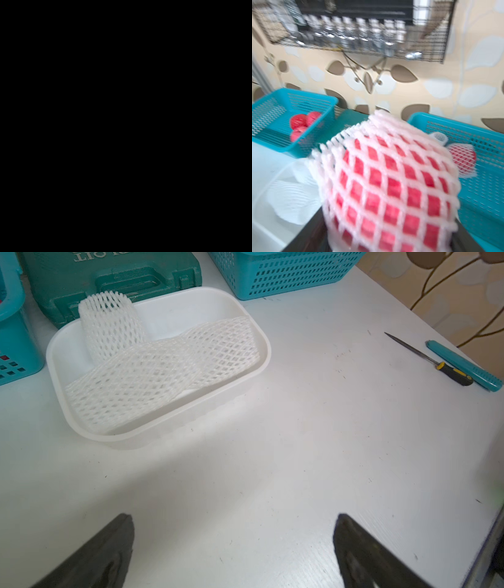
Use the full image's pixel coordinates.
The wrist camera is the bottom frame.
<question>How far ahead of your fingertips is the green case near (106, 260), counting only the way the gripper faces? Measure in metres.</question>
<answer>About 0.317 m, forward only.</answer>
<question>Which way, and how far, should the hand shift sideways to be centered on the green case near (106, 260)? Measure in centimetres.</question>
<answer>Should be 19.7 cm left.</answer>
